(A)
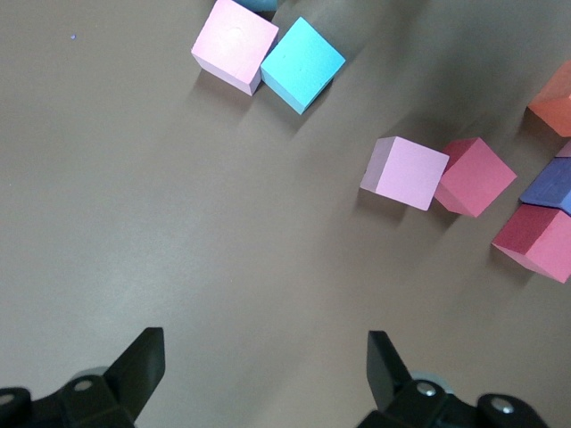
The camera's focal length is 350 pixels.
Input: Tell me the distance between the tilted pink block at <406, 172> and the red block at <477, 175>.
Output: Around 7.6 centimeters, point to point.
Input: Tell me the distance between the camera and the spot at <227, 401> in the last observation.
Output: I'd estimate 45.1 centimeters.
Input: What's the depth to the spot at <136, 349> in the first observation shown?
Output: About 12.9 centimeters from the camera.
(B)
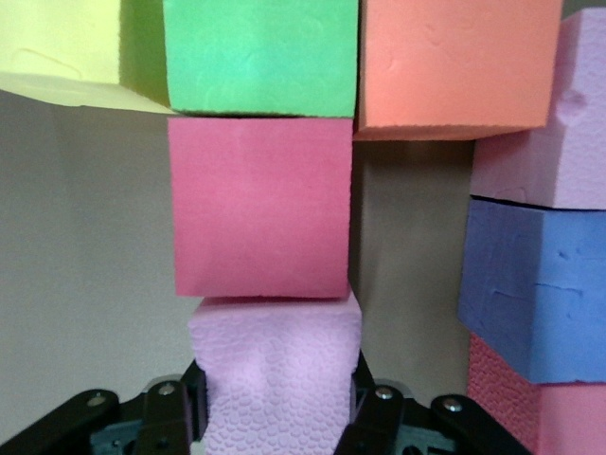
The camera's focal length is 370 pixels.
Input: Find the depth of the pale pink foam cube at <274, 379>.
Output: Around 12.5 centimeters.
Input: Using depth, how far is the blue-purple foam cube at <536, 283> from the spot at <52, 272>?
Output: Close to 21.7 centimeters.
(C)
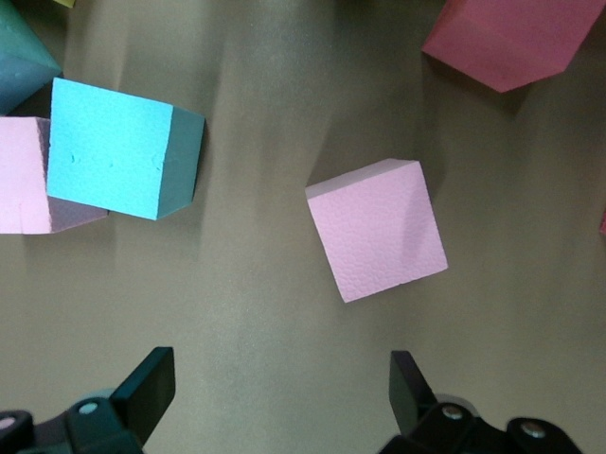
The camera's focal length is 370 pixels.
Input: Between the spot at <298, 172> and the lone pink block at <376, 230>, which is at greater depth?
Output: The spot at <298, 172> is farther.
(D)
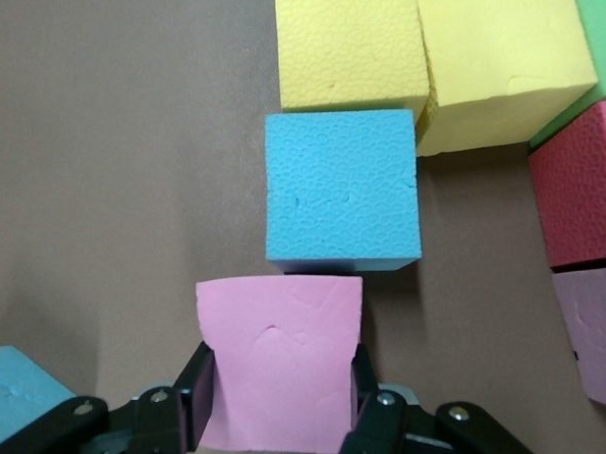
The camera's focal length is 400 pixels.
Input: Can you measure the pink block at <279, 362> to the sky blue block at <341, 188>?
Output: Just about 6.8 centimeters.
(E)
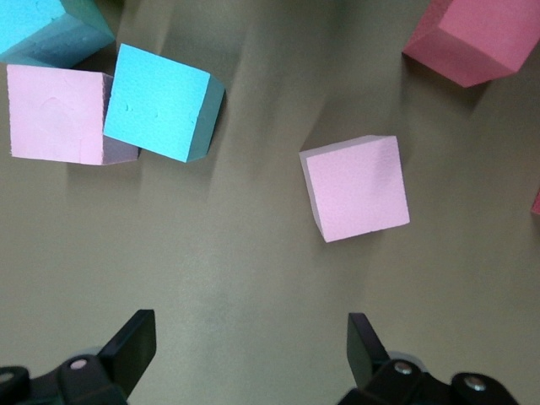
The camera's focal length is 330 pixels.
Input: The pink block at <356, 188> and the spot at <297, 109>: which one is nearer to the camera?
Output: It looks like the pink block at <356, 188> is nearer.
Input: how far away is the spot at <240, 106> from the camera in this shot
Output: 26.8 centimeters.
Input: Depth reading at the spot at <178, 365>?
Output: That's 32.2 centimeters.
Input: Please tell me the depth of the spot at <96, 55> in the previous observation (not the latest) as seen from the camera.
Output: Somewhere near 24.3 centimeters.
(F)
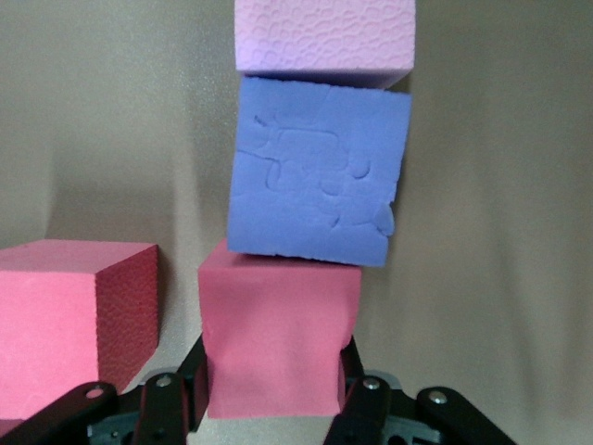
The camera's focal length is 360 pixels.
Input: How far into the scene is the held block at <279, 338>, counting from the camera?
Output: Estimated at 13.3 centimeters.
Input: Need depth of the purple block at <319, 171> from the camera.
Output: I'd estimate 12.6 centimeters.
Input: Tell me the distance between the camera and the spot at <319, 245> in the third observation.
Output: Maybe 25.6 centimeters.
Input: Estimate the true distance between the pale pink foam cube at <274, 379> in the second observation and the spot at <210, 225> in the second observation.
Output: Estimated: 5.6 centimeters.
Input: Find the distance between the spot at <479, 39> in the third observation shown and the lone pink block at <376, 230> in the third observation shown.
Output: Around 10.8 centimeters.
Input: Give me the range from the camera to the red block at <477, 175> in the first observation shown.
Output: About 35.2 centimeters.
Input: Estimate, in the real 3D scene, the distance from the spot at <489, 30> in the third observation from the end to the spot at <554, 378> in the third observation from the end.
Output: Just about 16.3 centimeters.
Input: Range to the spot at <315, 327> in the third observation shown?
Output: 26.9 centimeters, roughly.
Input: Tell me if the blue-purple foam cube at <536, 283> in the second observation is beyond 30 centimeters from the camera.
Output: no
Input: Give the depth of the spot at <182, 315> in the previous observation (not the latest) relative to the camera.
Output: It's about 31.0 centimeters away.
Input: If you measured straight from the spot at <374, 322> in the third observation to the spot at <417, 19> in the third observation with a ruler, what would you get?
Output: About 20.4 centimeters apart.
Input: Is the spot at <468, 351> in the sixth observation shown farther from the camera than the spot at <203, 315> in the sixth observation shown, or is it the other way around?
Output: I think the spot at <468, 351> in the sixth observation shown.
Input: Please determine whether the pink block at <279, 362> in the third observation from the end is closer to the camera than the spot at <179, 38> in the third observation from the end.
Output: yes
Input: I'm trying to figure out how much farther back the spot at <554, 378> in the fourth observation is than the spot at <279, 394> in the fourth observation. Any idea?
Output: Roughly 4.7 centimeters.
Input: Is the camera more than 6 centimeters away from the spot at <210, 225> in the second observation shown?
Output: yes
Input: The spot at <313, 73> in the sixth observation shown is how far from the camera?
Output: Somewhere near 12.2 centimeters.
